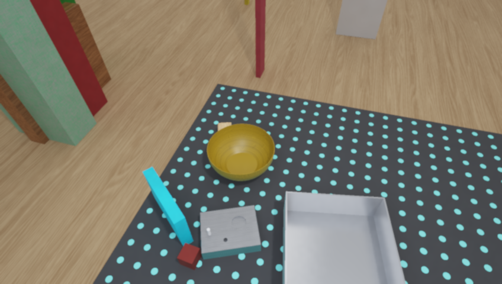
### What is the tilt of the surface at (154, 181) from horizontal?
0 deg

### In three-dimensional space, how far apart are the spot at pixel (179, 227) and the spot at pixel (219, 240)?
83 millimeters

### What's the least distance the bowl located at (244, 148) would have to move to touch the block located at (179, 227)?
112 millimeters

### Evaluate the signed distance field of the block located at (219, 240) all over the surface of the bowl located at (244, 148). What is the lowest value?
59 millimeters

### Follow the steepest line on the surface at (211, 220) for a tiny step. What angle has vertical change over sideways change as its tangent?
0 deg

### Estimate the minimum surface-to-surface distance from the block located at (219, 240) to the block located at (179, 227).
19 millimeters

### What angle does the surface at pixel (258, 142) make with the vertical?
37 deg

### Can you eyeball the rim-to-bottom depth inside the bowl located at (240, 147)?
62 millimeters

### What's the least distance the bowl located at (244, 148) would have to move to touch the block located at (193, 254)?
157 millimeters

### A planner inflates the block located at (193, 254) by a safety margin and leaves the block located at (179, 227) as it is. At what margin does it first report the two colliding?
9 millimeters

